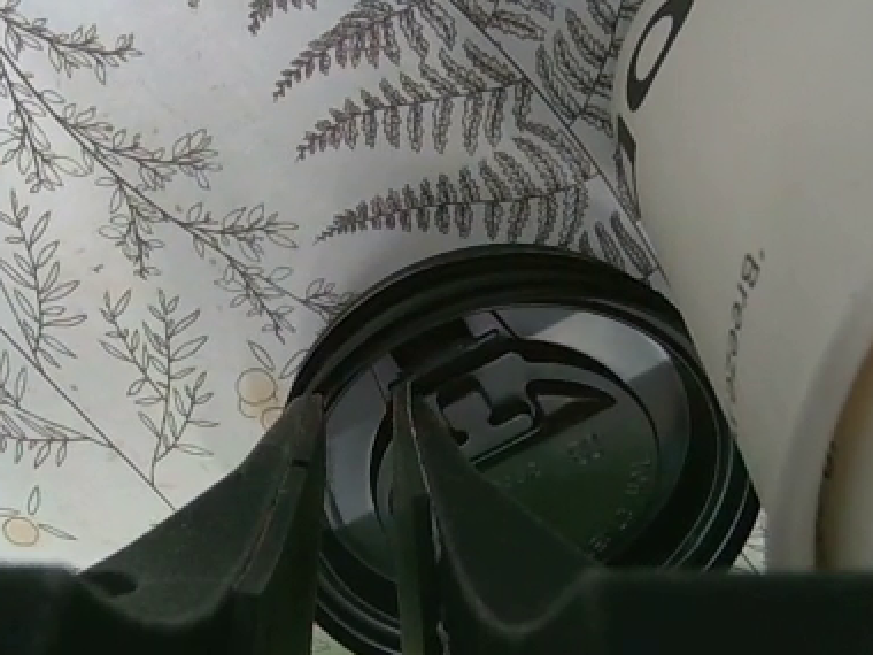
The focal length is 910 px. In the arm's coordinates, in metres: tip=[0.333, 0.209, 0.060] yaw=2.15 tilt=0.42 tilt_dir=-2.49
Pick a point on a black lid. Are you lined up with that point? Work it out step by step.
Black lid: pixel (561, 371)
Going straight down, the gripper lands at: (360, 376)
Offset right in the image ≈ 0.036 m
Offset up in the image ≈ 0.002 m
Image right, in the arm's axes = (cos(yaw), sin(yaw)) = (cos(2.15), sin(2.15)) = (-0.547, 0.837)
Image up, in the arm's axes = (-sin(yaw), cos(yaw)) = (-0.837, -0.547)
Move = offset right × image right + offset up × image up = 0.036 × (-0.547, 0.837) + 0.002 × (-0.837, -0.547) = (-0.021, 0.029) m
New position = tip + move = (0.333, 0.209) + (-0.021, 0.029) = (0.312, 0.238) m
Length of the move = √((-0.021)² + 0.029²) = 0.036 m
Lined up (within 0.02 m)? 0.036 ≥ 0.02, so no
